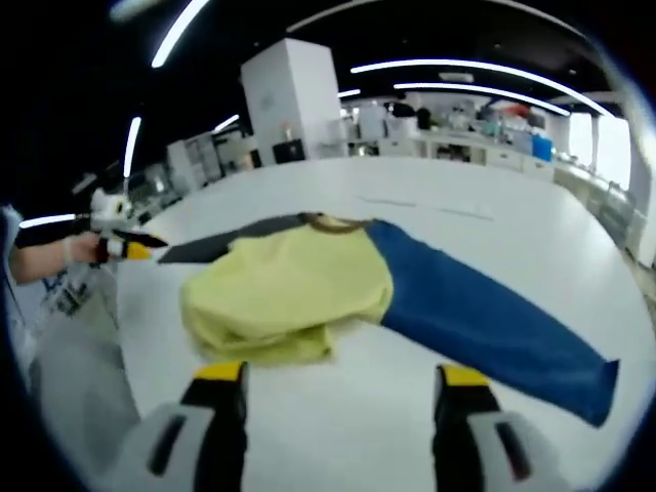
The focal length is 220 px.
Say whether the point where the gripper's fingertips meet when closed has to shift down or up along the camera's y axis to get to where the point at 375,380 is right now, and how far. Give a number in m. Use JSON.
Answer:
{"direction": "down", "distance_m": 0.041}

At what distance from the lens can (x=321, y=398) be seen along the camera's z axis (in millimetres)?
150

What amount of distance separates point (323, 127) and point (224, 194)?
2.372m

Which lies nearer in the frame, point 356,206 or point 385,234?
point 385,234

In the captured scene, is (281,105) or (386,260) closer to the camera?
(386,260)

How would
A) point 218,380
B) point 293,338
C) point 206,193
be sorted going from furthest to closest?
point 206,193
point 293,338
point 218,380

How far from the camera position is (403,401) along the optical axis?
0.448ft

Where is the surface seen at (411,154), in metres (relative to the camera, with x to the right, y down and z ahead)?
(0.823, -1.211, 2.055)

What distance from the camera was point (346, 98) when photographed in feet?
15.830

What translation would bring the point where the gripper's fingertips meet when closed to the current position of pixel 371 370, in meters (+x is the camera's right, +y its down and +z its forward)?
(0.018, 0.035, 0.037)

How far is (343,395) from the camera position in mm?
150

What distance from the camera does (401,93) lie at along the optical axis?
4.438 metres

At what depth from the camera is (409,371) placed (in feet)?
0.514

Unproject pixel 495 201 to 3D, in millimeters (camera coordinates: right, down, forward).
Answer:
(385, -151, 402)

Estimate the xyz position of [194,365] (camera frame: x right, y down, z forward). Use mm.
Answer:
(-161, 115, 184)

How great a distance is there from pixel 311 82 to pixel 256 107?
0.872m

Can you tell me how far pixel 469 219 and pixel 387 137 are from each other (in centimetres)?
222.5

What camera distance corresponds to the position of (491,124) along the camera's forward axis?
3535mm

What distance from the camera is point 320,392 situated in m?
0.155

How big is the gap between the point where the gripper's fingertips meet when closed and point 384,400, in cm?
5.9

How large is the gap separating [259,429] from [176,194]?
20.772ft

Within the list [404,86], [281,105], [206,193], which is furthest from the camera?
[404,86]

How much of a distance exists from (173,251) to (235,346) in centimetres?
46.5

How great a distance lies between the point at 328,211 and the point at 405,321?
0.329m

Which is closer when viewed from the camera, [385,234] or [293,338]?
[293,338]

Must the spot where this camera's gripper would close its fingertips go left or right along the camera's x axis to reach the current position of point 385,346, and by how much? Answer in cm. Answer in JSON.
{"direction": "right", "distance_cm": 3.3}

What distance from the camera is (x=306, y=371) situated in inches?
6.79
